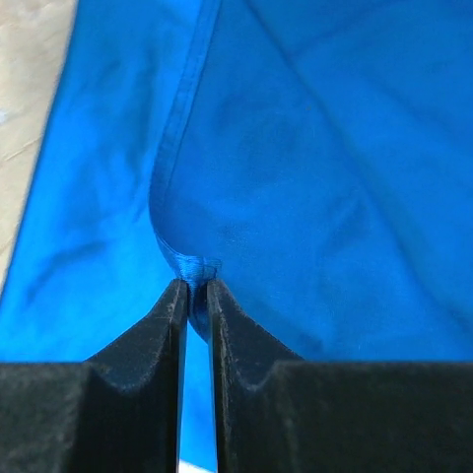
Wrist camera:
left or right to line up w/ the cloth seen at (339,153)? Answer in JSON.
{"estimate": "right"}

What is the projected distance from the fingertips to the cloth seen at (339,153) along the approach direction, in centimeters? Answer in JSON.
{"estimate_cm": 7.1}

